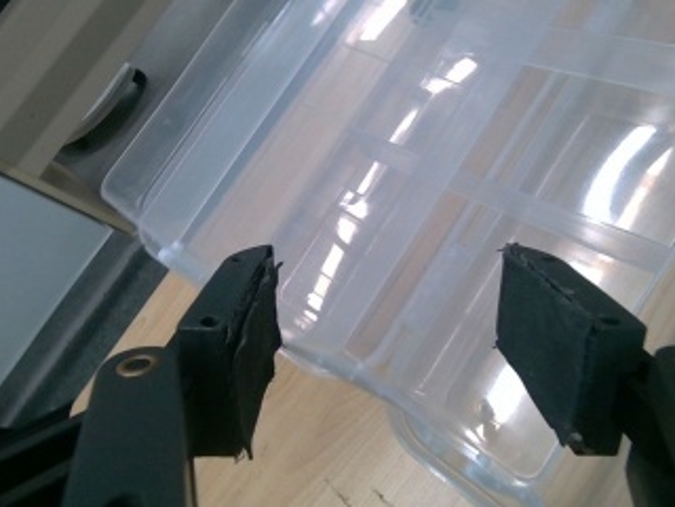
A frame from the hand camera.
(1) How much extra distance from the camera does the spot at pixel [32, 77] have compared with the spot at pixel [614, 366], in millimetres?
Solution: around 1042 mm
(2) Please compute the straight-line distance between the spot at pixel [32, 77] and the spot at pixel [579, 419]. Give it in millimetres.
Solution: around 1377 mm
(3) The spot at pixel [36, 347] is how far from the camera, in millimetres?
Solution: around 1379 mm
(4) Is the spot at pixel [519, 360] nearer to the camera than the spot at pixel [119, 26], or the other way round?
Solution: the spot at pixel [519, 360]
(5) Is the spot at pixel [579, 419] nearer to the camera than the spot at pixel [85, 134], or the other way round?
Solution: the spot at pixel [579, 419]
